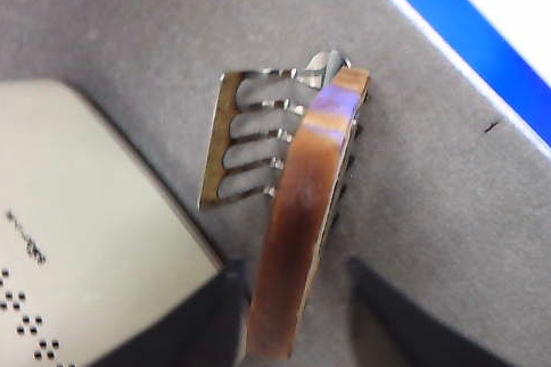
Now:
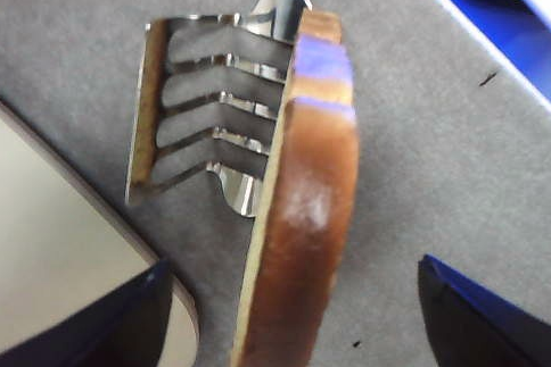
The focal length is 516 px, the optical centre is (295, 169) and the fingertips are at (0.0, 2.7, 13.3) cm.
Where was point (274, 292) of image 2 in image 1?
[275, 252]
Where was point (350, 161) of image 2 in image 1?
[332, 167]
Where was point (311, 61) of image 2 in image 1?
[324, 102]
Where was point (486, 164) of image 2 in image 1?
[491, 198]
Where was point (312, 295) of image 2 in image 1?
[299, 255]
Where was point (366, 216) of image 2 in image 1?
[391, 239]
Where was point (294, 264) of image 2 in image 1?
[287, 232]
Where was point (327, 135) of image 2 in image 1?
[317, 148]
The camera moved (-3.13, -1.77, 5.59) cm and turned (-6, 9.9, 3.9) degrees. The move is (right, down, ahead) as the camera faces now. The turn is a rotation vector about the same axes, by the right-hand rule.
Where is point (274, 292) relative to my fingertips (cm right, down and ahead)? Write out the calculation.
Same point in image 1: (275, 252)
Lens distortion: small
With the camera's turn undone = (275, 252) rotated by (6, -9.9, -3.9) degrees = (189, 203)
Disparity in y = 203 − 292 = -89 px
Pixels from centre = 203 − 169 = 34 px
Depth = (focal length × move down − pixels from centre × move ahead) ÷ disparity = (516 × (-1.77) − 34 × 5.59) ÷ (-89) = (-913.32 − 190.06) ÷ (-89) = -1103.38 ÷ (-89) = 12.4 cm
Right of the camera = (x − centre x) × depth ÷ focal length = (274 − 295) × 12.4 ÷ 516 = -0.5 cm
Down from the camera = (y − centre y) × depth ÷ focal length = (292 − 169) × 12.4 ÷ 516 = 3.0 cm
Offset = (right, down, depth) − fingertips = (-0.5, 3.0, 12.4) − (0.0, 2.7, 13.3) = (-0.5, 0.3, -0.9) cm
Between the fingers? yes
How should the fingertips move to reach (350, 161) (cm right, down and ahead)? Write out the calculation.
Same point in image 1: (332, 167)
Lens distortion: small
With the camera's turn undone = (332, 167) rotated by (6, -9.9, -3.9) degrees = (240, 113)
Disparity in x = 240 − 350 = -110 px
Pixels from centre = 240 − 295 = -55 px
Depth = (focal length × move right − pixels from centre × move ahead) ÷ disparity = (516 × (-3.13) − (-55) × 5.59) ÷ (-110) = (-1615.08 − (-307.45)) ÷ (-110) = -1307.63 ÷ (-110) = 11.9 cm
Right of the camera = (x − centre x) × depth ÷ focal length = (350 − 295) × 11.9 ÷ 516 = 1.3 cm
Down from the camera = (y − centre y) × depth ÷ focal length = (161 − 169) × 11.9 ÷ 516 = -0.2 cm
Offset = (right, down, depth) − fingertips = (1.3, -0.2, 11.9) − (0.0, 2.7, 13.3) = (1.3, -2.9, -1.4) cm
Between the fingers? no
